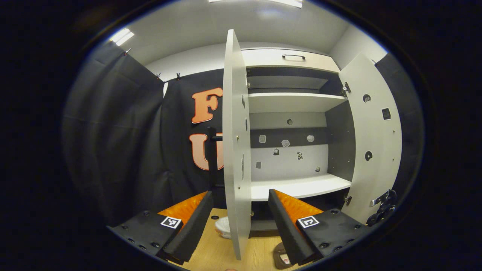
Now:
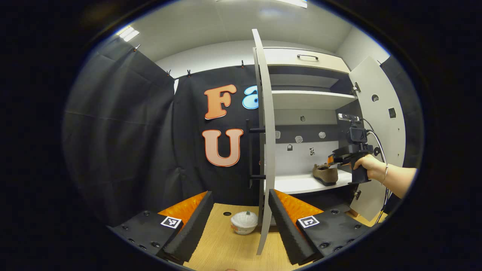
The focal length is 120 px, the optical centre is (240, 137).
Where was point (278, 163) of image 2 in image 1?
[263, 168]
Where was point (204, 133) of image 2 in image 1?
[191, 137]
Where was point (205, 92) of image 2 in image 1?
[193, 96]
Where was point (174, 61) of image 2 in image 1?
[164, 64]
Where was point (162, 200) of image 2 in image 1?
[152, 203]
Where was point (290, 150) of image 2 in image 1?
[276, 155]
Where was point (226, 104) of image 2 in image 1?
[213, 108]
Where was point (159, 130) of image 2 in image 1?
[147, 134]
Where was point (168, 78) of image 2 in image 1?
[158, 82]
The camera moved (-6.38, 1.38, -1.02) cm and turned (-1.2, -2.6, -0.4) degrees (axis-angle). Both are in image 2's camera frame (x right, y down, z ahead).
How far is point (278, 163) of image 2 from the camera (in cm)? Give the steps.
Match in image 1: (263, 168)
Lens distortion: too large to triangulate
Depth by eye ≈ 75.1 cm
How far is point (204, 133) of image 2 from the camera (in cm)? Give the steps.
Match in image 1: (191, 137)
Lens distortion: small
With the camera's turn undone = (191, 137) rotated by (1.2, 2.6, 0.4) degrees = (197, 134)
Shift in x = 197 − 204 = -7 px, too small to triangulate
Depth by eye ≈ 96.3 cm
